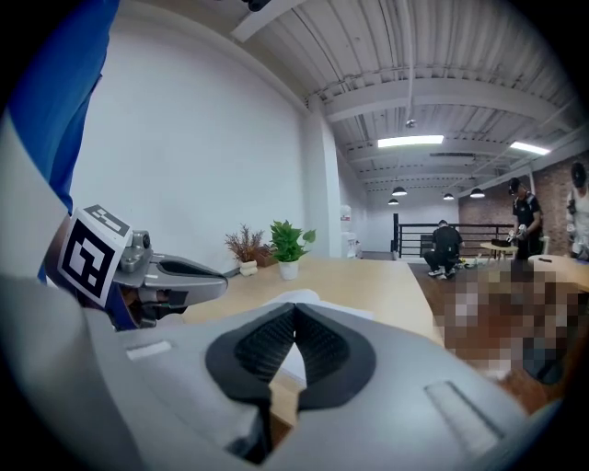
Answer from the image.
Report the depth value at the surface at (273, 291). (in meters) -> 0.549 m
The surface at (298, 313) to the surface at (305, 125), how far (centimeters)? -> 218.9 cm
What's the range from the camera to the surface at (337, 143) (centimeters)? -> 278.2 cm
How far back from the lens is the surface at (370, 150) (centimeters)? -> 295.6 cm
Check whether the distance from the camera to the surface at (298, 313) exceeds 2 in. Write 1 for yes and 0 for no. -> 1
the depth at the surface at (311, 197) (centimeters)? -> 166.4 cm
